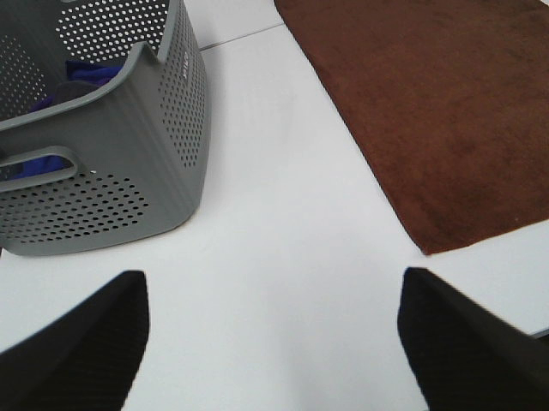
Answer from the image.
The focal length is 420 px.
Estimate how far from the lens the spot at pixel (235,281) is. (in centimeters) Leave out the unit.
41

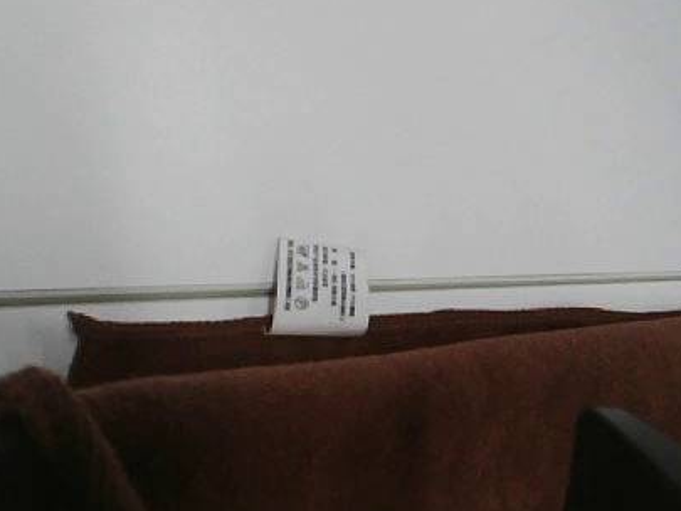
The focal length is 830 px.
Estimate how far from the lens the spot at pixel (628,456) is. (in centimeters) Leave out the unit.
10

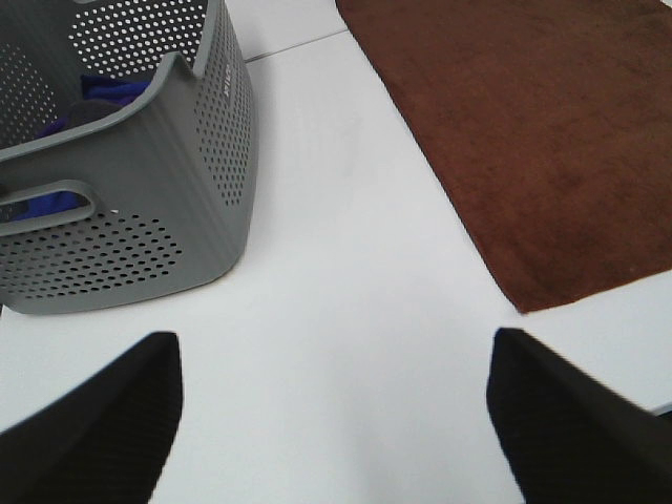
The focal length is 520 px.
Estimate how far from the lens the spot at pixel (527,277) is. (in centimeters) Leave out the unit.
41

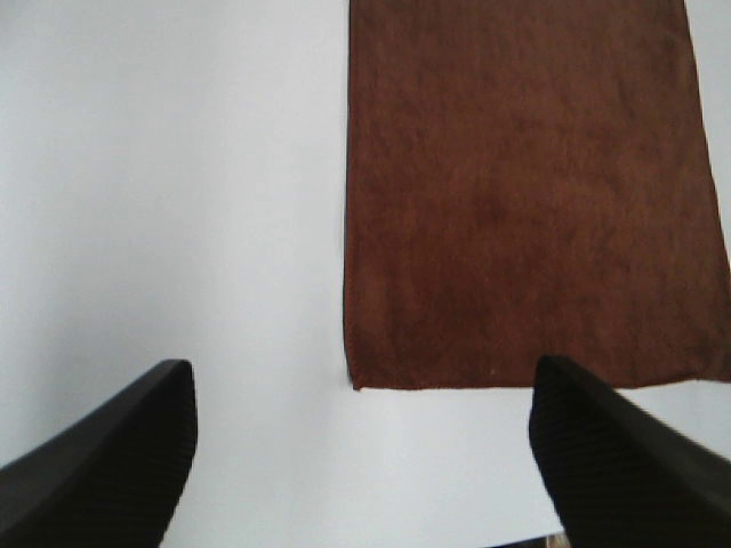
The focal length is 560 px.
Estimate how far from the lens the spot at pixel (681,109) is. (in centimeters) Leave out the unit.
47

